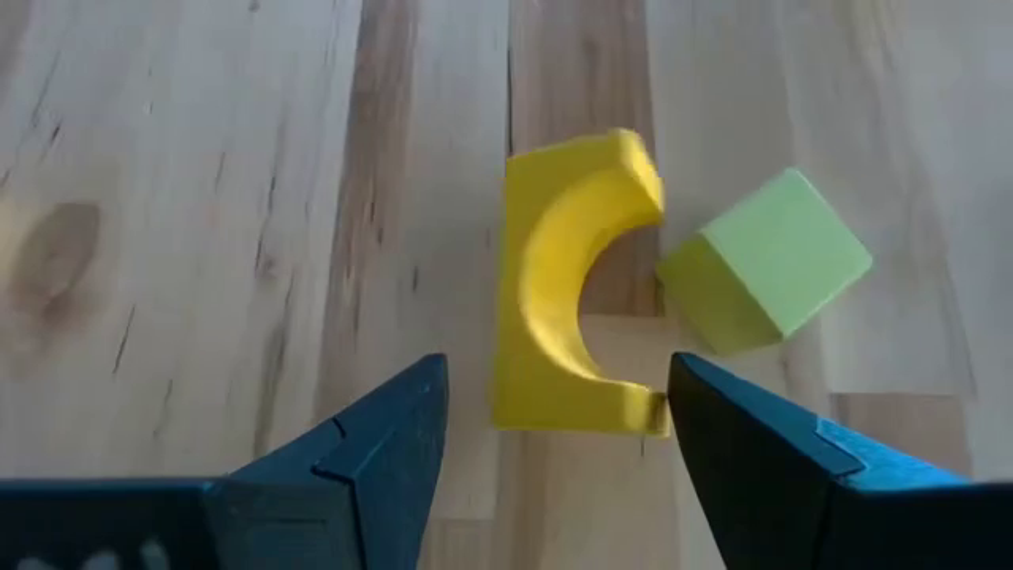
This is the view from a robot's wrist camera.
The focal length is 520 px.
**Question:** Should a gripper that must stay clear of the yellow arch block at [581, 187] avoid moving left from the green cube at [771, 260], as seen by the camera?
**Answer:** Yes.

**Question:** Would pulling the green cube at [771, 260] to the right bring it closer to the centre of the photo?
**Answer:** No.

